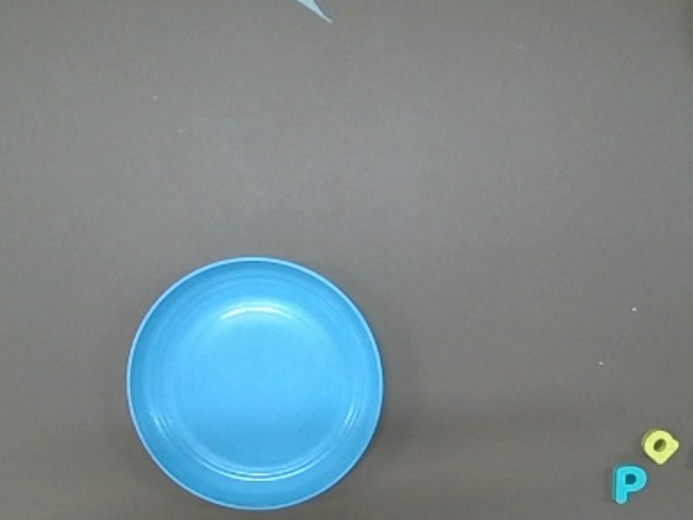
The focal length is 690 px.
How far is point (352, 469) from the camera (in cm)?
56.9
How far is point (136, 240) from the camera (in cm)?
54.7
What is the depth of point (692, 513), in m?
0.577
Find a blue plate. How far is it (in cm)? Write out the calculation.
Pixel: (254, 383)
Opposite edges: (164, 293), (346, 475)
Span in pixels = √((346 − 164)² + (475 − 293)²) = 257 px
Physical span ≈ 19.9 cm
Depth = focal length × physical span ÷ span in pixels = 690 × 19.9 ÷ 257 = 53.4 cm
